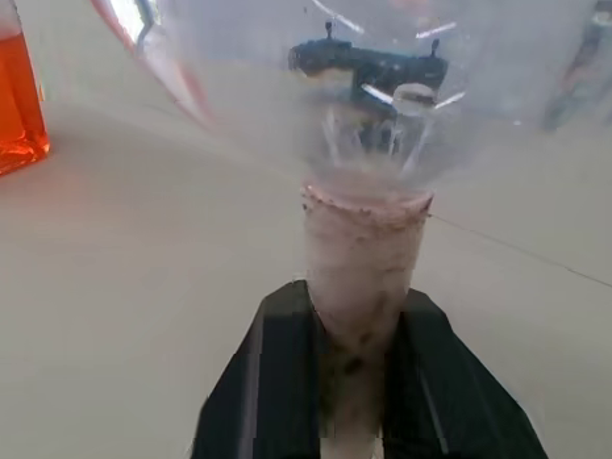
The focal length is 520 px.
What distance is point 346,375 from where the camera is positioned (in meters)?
0.076

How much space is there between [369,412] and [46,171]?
8.23 inches

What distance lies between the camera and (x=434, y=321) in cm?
7.5

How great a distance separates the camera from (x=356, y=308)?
0.235 feet

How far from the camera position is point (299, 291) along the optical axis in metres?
0.079

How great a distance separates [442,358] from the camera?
0.068 metres

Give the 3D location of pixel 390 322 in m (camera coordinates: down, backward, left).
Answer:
(0.014, -0.074, -0.012)

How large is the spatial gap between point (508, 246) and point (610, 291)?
0.036 metres

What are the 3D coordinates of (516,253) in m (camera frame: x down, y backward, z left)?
(0.009, -0.194, -0.078)

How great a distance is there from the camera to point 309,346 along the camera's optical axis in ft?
0.225

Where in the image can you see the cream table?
(67, 354)

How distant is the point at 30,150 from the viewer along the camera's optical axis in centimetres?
22.6

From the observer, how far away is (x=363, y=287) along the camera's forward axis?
0.230 ft

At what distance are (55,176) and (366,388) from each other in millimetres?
203

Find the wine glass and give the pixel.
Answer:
(378, 78)
